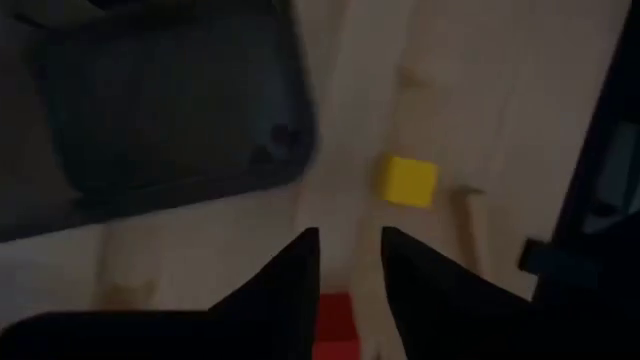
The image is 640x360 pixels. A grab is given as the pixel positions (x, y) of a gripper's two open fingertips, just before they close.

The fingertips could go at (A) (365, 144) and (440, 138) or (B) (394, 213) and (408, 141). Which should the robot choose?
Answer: B

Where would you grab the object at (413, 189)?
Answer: [[366, 172], [438, 184]]

